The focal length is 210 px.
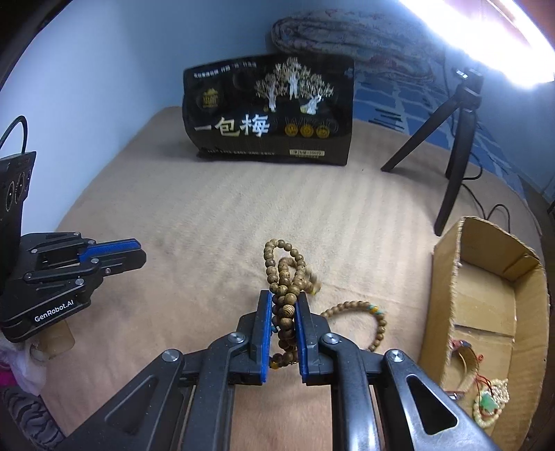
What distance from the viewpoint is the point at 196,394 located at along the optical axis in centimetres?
4.5

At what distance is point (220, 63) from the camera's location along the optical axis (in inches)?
7.95

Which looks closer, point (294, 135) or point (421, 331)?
point (421, 331)

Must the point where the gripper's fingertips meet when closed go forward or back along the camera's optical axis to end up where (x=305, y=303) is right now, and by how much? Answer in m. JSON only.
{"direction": "back", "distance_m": 0.022}

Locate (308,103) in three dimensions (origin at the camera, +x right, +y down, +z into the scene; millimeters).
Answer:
(36, -169, 222)

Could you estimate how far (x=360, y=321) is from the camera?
0.168 m

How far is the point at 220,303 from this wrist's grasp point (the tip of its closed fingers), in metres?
0.084

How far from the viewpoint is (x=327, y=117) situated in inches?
8.90

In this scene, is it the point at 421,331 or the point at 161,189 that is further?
the point at 161,189

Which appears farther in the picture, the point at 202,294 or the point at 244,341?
the point at 202,294

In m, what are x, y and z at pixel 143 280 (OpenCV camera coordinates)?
(-0.156, 0.046, 0.206)

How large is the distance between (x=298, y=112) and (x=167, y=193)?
0.213m

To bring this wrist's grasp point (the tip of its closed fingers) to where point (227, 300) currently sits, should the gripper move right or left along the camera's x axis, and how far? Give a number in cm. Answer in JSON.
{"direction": "left", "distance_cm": 4.9}

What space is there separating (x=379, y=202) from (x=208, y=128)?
24.9 cm

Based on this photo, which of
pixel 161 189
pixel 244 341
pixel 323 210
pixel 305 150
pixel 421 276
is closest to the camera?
pixel 244 341

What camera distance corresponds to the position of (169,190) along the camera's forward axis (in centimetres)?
28.1

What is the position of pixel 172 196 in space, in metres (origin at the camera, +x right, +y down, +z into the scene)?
(-0.152, -0.063, 0.273)

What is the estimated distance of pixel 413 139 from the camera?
0.696 feet

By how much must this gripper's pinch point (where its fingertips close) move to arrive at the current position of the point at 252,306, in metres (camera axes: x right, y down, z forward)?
(-0.026, 0.022, 0.055)

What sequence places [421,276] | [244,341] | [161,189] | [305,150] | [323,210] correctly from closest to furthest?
[244,341] < [421,276] < [323,210] < [305,150] < [161,189]

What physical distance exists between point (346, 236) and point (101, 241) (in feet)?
1.131

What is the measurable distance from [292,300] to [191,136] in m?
0.288

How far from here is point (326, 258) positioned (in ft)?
0.671

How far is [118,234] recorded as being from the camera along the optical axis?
0.809 feet

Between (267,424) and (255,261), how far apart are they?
0.507ft

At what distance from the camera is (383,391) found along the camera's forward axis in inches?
2.07
